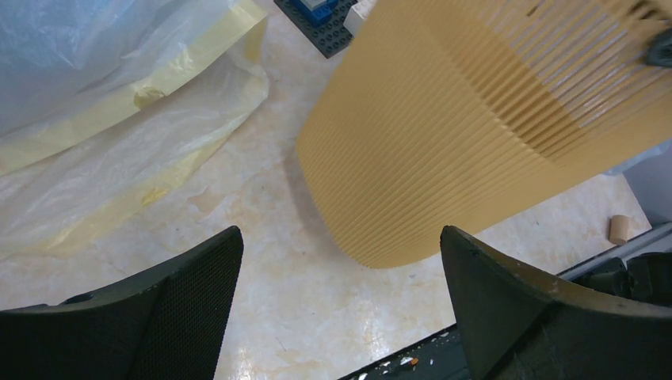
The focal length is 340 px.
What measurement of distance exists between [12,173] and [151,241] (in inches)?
5.53

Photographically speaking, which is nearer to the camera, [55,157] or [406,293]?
[55,157]

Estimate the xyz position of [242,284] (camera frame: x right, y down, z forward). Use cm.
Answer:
(-11.4, 10.9, 39.2)

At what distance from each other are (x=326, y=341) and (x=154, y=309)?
0.358 metres

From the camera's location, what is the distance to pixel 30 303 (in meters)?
0.324

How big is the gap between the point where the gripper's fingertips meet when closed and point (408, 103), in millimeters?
134

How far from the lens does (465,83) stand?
0.696 feet

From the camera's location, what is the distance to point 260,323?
0.385m

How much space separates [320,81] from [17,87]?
34.3 cm

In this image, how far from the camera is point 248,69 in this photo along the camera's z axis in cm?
40.4

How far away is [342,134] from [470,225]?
13.3cm

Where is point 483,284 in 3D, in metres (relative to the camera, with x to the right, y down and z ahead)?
(0.043, 0.029, 0.103)

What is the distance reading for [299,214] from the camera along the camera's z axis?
1.445 feet

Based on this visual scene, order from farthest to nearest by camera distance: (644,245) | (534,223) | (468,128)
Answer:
(644,245) → (534,223) → (468,128)

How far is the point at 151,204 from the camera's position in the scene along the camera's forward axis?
386 mm

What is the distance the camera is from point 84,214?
1.148ft

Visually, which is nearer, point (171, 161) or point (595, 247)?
point (171, 161)

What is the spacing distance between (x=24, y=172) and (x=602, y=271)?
80.2 cm

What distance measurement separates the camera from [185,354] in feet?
0.310

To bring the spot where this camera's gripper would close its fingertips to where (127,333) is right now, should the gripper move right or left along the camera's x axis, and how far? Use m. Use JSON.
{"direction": "left", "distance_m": 0.043}

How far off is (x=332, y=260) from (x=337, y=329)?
82 millimetres

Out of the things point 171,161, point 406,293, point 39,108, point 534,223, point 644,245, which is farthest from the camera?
point 644,245

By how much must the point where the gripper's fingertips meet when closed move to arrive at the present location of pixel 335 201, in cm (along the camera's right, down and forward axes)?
(-0.6, -0.8, 18.7)

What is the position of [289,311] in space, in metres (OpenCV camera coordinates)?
(-0.061, 0.142, 0.399)

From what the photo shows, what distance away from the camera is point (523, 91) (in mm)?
196

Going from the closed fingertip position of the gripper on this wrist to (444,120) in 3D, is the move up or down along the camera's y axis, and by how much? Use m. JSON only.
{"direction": "up", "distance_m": 0.066}
